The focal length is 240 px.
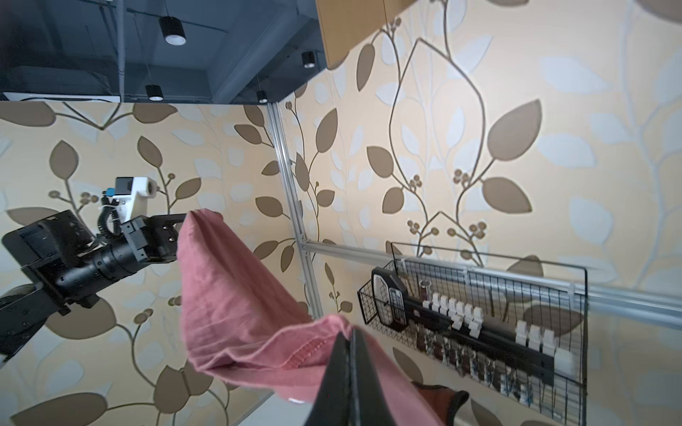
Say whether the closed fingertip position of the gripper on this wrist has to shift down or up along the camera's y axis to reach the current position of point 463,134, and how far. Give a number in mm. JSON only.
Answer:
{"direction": "up", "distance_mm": 186}

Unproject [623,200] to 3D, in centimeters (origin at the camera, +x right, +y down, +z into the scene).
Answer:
(41.1, -1.2, 35.1)

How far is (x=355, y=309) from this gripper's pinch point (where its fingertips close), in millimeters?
822

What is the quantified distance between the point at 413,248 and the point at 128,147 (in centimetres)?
82.0

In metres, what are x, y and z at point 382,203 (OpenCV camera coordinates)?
(0.098, -0.013, 0.629)

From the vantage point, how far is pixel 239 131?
0.845m

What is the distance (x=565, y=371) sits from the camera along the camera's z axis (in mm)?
310

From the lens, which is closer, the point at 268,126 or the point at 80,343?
the point at 80,343

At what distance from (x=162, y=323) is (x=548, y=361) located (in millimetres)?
909

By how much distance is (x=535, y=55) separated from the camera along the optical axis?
1.235 ft

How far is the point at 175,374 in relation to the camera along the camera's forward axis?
723mm

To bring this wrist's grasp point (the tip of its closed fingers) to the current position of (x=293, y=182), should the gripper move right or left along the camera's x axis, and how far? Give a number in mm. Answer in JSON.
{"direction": "left", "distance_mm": 187}

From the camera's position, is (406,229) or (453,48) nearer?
(453,48)

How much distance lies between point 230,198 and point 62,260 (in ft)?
1.644

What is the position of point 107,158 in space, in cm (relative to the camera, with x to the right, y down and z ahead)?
(-63.9, -12.7, 63.9)

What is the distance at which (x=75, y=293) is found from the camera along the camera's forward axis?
347 millimetres

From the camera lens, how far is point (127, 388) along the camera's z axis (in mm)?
657

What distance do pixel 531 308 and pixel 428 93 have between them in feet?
1.429

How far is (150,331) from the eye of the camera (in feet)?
2.256

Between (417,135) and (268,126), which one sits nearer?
(417,135)

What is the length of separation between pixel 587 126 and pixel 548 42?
134mm

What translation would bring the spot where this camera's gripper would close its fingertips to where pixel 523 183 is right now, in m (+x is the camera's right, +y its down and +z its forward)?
(0.315, -0.093, 0.328)

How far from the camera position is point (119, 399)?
647 millimetres

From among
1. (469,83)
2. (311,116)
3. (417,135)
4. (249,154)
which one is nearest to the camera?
(469,83)

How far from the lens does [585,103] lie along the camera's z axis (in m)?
0.353

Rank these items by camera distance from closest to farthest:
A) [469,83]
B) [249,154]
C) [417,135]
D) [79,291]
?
1. [79,291]
2. [469,83]
3. [417,135]
4. [249,154]

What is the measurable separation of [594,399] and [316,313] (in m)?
0.837
